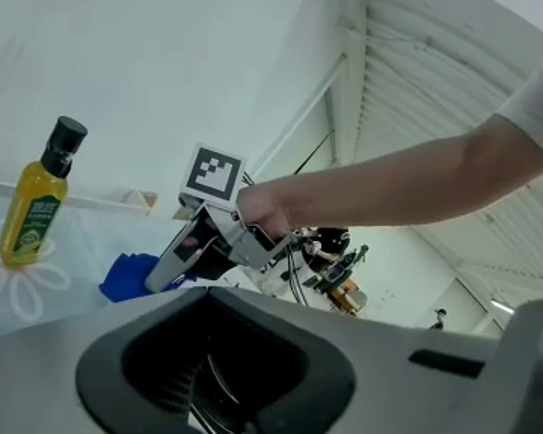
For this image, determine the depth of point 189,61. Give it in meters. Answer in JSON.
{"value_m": 0.825}
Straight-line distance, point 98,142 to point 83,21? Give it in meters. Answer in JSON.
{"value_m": 0.505}
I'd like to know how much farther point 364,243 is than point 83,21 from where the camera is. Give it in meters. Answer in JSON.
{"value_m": 4.761}
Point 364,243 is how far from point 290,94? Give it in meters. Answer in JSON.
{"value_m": 4.215}
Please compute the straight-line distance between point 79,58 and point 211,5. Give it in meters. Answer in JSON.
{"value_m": 0.607}
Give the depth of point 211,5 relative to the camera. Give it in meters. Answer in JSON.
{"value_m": 0.695}
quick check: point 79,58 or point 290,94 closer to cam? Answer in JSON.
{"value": "point 79,58"}
